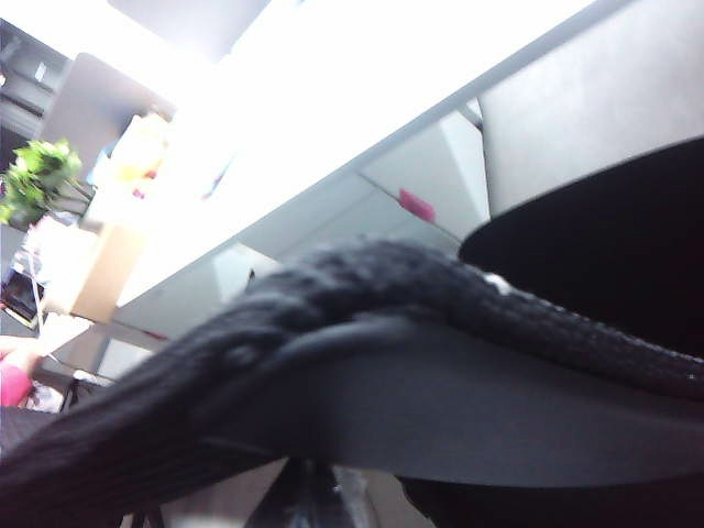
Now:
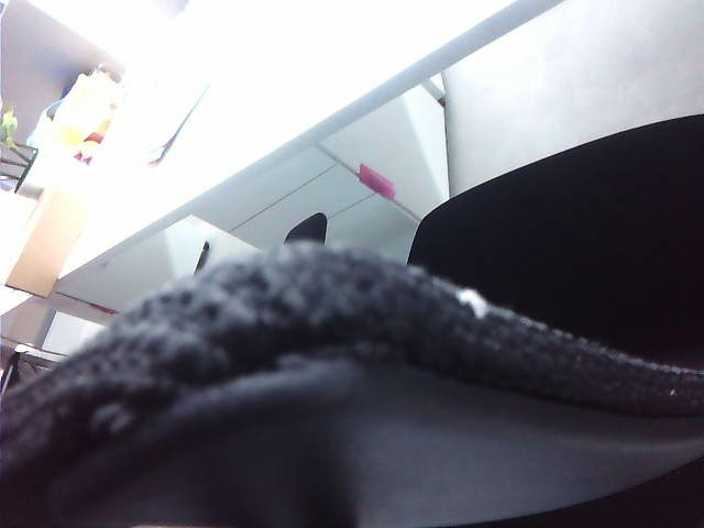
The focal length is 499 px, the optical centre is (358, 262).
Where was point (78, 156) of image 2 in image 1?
[135, 192]
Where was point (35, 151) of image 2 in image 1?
[95, 188]
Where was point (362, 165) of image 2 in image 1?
[402, 190]
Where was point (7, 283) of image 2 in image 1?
[71, 311]
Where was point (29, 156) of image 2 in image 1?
[90, 193]
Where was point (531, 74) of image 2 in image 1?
[569, 94]
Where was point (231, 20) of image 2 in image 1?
[276, 60]
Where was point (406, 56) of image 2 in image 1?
[444, 88]
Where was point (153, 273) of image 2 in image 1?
[202, 300]
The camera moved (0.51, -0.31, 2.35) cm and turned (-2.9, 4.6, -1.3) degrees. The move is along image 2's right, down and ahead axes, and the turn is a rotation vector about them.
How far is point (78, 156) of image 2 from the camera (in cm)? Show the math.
Same point in image 1: (135, 192)
Lens distortion: small
With the camera's turn undone = (135, 192) rotated by (2.9, -4.6, 1.3) degrees = (85, 157)
Shift in x = 85 - 78 = 7 px, too small to triangulate
Depth: about 169.0 cm
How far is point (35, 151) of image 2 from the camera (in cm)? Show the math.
Same point in image 1: (95, 188)
Lens distortion: small
With the camera's turn undone = (95, 188) rotated by (2.9, -4.6, 1.3) degrees = (41, 151)
Shift in x = 41 - 35 = 6 px, too small to triangulate
Depth: about 143.6 cm
